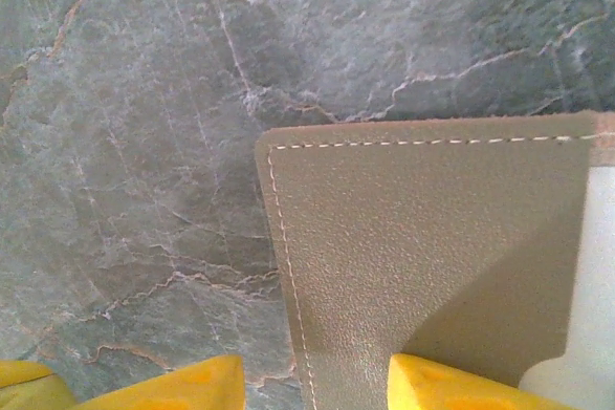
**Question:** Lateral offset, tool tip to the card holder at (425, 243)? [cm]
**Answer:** 2.2 cm to the right.

